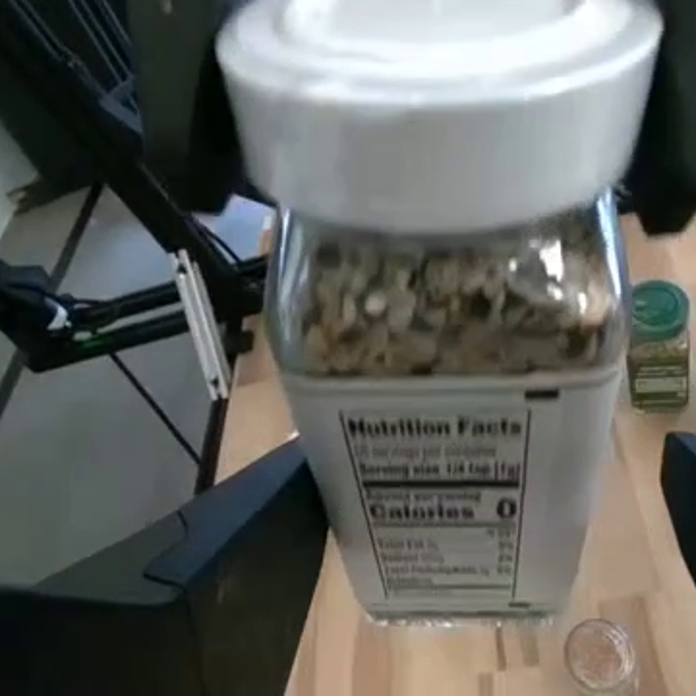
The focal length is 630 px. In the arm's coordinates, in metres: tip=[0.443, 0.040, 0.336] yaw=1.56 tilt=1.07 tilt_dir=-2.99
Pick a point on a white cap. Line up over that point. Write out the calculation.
White cap: pixel (437, 115)
Going straight down, the gripper lands at: (502, 457)
Offset right in the image ≈ 0.009 m (measured in the arm's xy plane; from this camera angle, the point appears left of the landing spot)
Offset up in the image ≈ -0.009 m (measured in the arm's xy plane; from this camera angle, the point appears above the landing spot)
Image right, in the arm's axes = (cos(yaw), sin(yaw)) = (cos(1.56), sin(1.56)) = (0.011, 1.000)
Image up, in the arm's axes = (-sin(yaw), cos(yaw)) = (-1.000, 0.011)
Move = offset right × image right + offset up × image up = 0.009 × (0.011, 1.000) + (-0.009) × (-1.000, 0.011) = (0.009, 0.009) m
New position = tip + move = (0.443, 0.040) + (0.009, 0.009) = (0.452, 0.049) m
Distance to move = √(0.009² + 0.009²) = 0.013 m
Lined up before moving (within 0.02 m)? 0.013 < 0.02, so yes
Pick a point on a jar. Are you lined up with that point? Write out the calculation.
Jar: pixel (660, 300)
Going straight down, the gripper lands at: (502, 457)
Offset right in the image ≈ 0.072 m
Offset up in the image ≈ 0.235 m
Image right, in the arm's axes = (cos(yaw), sin(yaw)) = (cos(1.56), sin(1.56)) = (0.011, 1.000)
Image up, in the arm's axes = (-sin(yaw), cos(yaw)) = (-1.000, 0.011)
Move = offset right × image right + offset up × image up = 0.072 × (0.011, 1.000) + 0.235 × (-1.000, 0.011) = (-0.234, 0.075) m
New position = tip + move = (0.443, 0.040) + (-0.234, 0.075) = (0.209, 0.115) m
Distance to move = √((-0.234)² + 0.075²) = 0.246 m
Lined up (within 0.02 m)? 0.246 ≥ 0.02, so no
